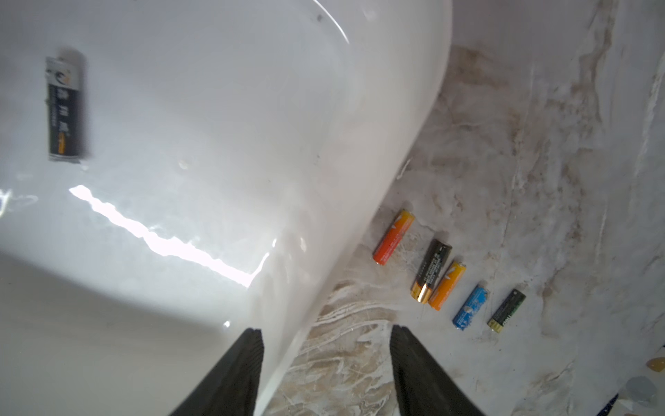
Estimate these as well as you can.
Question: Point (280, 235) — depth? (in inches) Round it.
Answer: It's roughly 6 in from the lens.

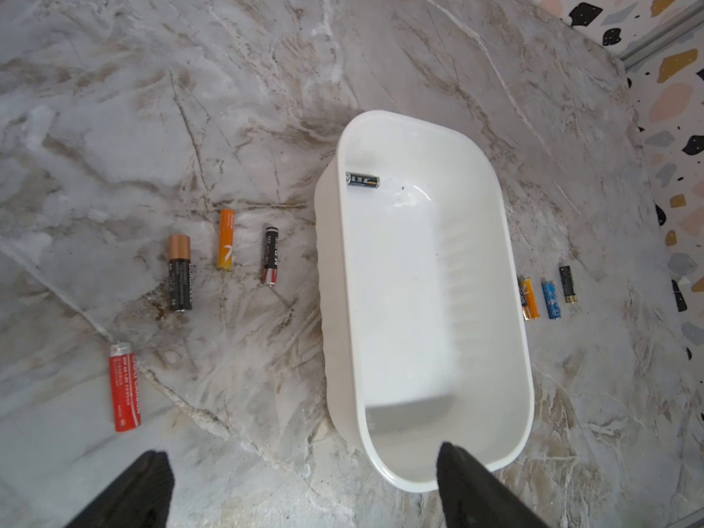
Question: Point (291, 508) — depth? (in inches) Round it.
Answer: It's roughly 9 in from the lens.

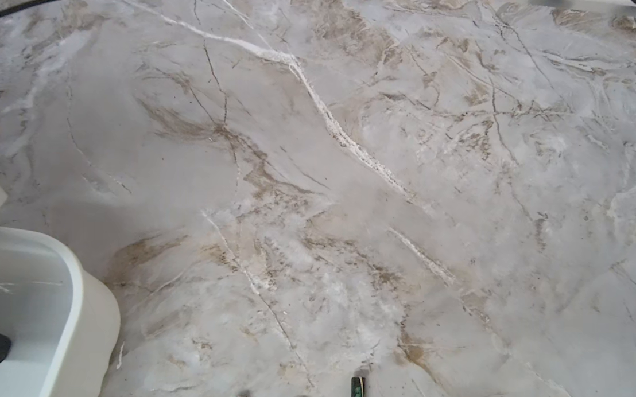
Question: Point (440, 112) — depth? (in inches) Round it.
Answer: It's roughly 15 in from the lens.

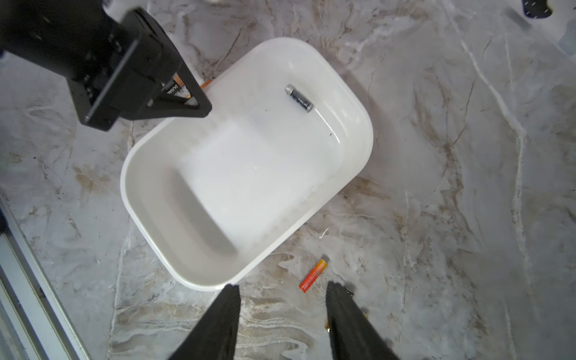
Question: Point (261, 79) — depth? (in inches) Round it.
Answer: It's roughly 11 in from the lens.

